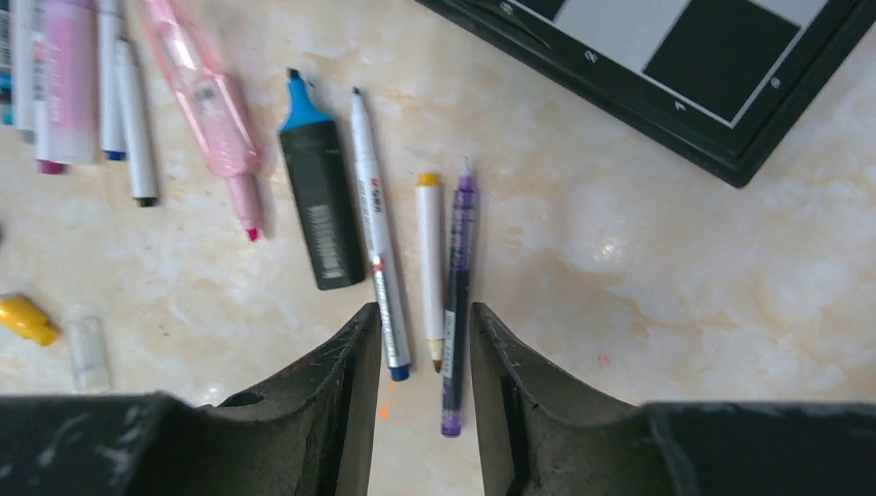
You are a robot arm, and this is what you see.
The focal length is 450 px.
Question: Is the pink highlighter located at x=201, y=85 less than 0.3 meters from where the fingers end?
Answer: Yes.

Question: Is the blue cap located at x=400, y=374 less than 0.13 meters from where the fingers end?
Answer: Yes.

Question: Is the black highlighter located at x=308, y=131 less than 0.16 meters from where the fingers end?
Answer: Yes.

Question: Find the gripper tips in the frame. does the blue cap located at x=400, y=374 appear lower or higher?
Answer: Lower.

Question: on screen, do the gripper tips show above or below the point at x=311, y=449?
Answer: Above.

